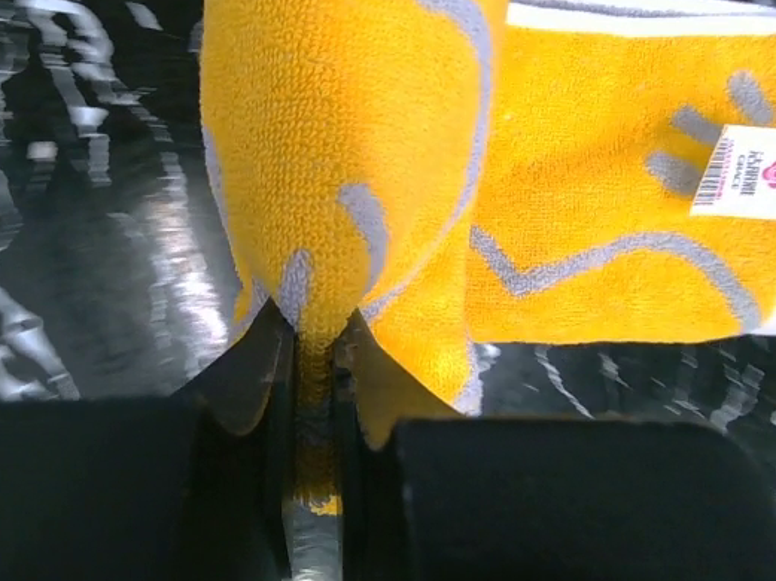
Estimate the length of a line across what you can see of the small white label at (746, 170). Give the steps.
True size ≈ 2.9 cm
Opposite edges: (744, 216), (749, 127)
Size in pixels = √((749 - 744)² + (216 - 127)²) = 89 px
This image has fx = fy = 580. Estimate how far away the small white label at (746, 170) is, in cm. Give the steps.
Depth = focal length × true size / size in pixels = 580 × 2.9 / 89 = 18.9 cm
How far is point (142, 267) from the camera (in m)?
0.21
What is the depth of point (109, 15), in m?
0.20
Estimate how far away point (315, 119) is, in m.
0.11
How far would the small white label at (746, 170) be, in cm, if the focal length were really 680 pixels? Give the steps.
Depth = focal length × true size / size in pixels = 680 × 2.9 / 89 = 22.2 cm
